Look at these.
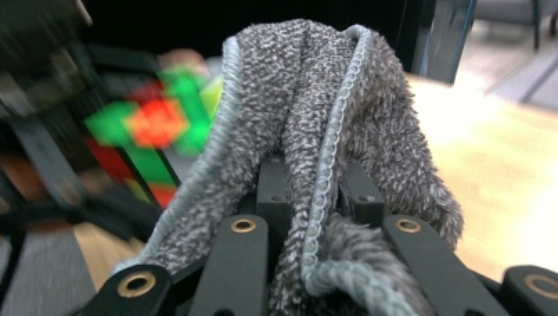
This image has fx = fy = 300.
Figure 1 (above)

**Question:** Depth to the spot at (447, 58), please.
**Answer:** 167.0 centimeters.

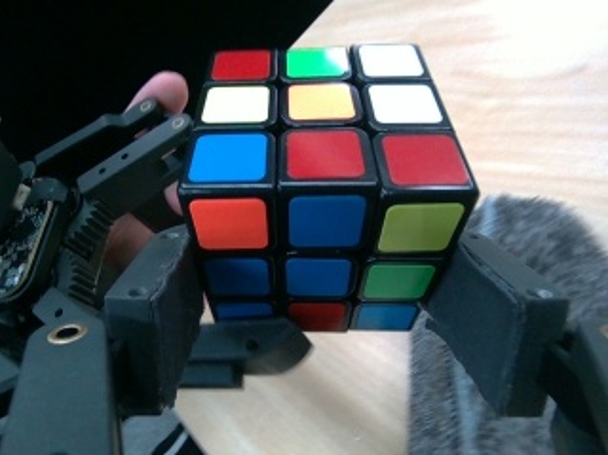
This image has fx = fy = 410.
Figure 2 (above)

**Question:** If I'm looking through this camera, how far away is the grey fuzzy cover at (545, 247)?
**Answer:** 17.2 centimeters or so.

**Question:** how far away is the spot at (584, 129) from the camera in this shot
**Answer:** About 26.4 centimeters from the camera.

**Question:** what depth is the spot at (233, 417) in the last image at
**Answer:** Somewhere near 25.7 centimeters.

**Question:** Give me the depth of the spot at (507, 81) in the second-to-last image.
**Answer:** It's about 194.7 centimeters away.

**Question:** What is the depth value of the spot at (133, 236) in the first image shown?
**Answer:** That's 13.2 centimeters.

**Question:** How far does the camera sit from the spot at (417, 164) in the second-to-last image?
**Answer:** Its depth is about 10.7 centimeters.

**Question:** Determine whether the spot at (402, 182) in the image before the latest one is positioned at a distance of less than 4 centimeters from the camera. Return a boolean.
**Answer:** false

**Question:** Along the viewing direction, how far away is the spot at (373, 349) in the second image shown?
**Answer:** It's about 24.0 centimeters away.

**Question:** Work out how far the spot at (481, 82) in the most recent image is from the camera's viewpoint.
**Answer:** Looks like 33.7 centimeters.

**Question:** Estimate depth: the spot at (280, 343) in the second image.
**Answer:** That's 10.2 centimeters.

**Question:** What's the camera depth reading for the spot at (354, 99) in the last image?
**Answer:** That's 8.7 centimeters.

